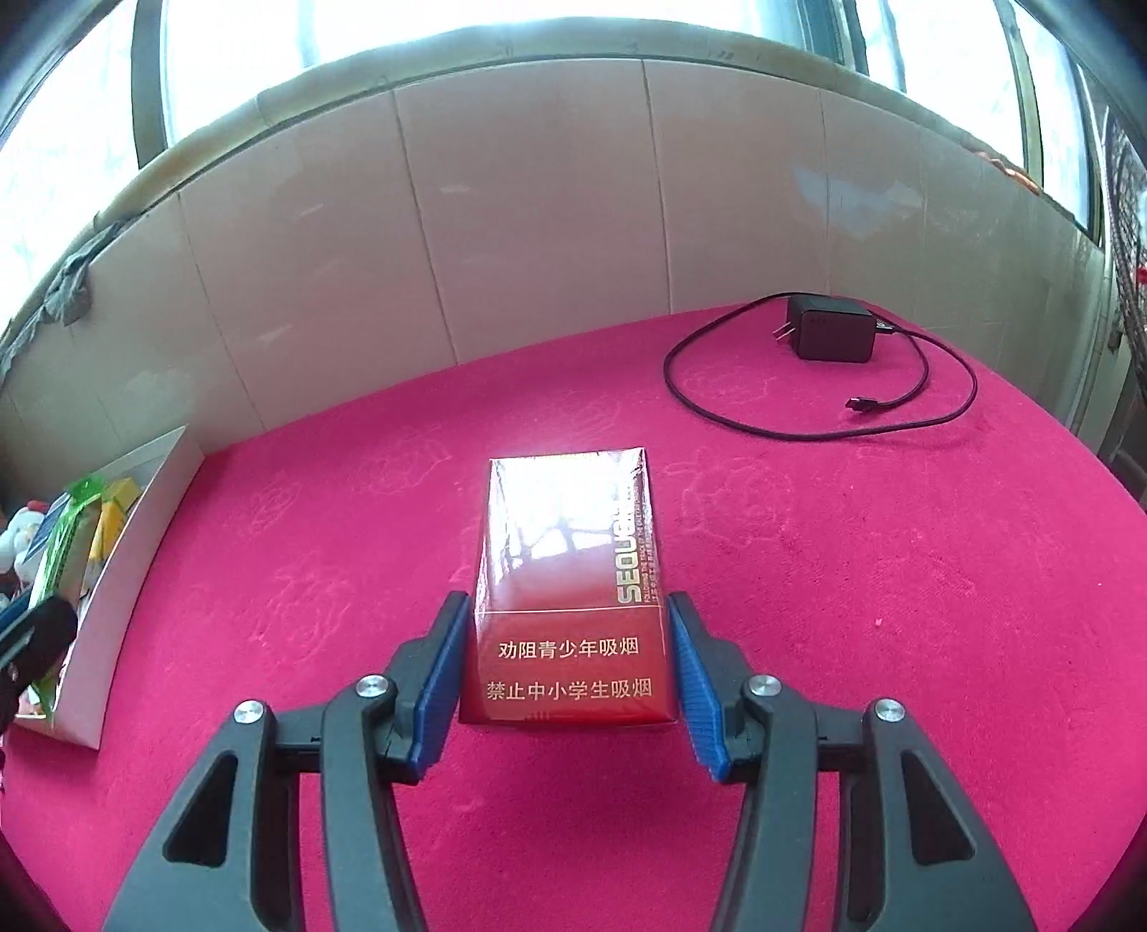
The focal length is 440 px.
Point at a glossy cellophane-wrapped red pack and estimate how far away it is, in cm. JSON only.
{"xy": [567, 635], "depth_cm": 10.3}
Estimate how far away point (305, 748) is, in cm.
6.2
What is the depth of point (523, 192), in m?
0.29
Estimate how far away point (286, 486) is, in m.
0.27
